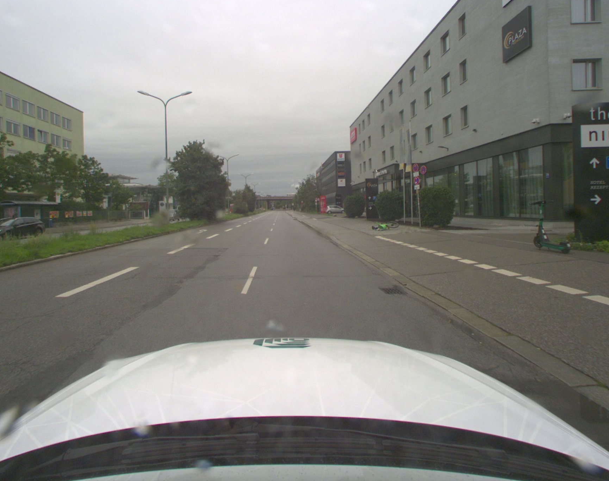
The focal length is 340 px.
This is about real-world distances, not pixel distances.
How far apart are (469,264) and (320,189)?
6780 cm

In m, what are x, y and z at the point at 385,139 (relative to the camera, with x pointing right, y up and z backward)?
(9.64, 12.21, -41.34)

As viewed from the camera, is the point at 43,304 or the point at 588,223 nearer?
the point at 43,304

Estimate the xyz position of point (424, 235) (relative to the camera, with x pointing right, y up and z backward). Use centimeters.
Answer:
(486, 24, -1452)

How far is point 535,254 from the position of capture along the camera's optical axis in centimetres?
866

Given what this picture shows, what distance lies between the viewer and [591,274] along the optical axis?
652 centimetres

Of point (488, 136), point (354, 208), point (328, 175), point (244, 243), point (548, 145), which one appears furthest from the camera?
point (328, 175)

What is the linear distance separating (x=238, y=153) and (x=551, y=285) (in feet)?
176

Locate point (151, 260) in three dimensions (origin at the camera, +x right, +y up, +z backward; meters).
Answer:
(-4.68, -0.58, -10.11)

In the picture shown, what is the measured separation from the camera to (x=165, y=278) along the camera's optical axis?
24.7ft

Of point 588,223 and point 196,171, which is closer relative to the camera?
point 588,223

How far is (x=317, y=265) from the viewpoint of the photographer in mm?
9126

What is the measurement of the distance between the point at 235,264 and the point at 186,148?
27.4 meters

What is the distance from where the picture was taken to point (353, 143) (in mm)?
58578

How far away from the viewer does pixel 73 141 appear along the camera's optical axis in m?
53.4

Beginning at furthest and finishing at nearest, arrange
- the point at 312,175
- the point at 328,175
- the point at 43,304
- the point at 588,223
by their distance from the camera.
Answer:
1. the point at 328,175
2. the point at 312,175
3. the point at 588,223
4. the point at 43,304

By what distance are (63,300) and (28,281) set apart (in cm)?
226

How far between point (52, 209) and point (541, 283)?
1735 inches

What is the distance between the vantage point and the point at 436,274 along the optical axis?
7.49 metres

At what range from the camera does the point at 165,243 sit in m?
15.1

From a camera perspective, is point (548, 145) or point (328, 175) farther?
point (328, 175)

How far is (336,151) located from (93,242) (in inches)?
2352

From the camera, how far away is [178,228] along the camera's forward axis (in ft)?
76.2
